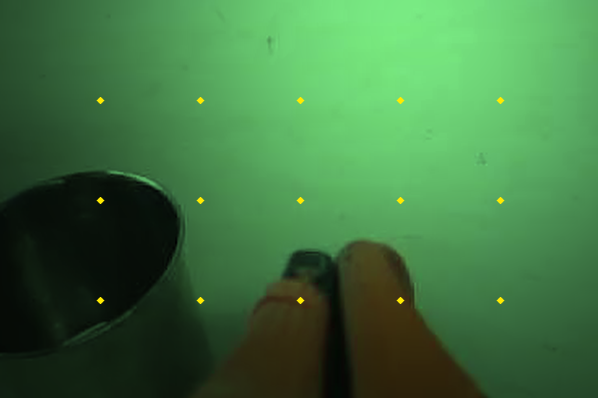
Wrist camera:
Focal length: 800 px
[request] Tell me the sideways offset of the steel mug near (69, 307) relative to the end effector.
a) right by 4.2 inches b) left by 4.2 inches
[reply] b
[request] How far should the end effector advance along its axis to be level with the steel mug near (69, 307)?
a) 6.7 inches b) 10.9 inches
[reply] a
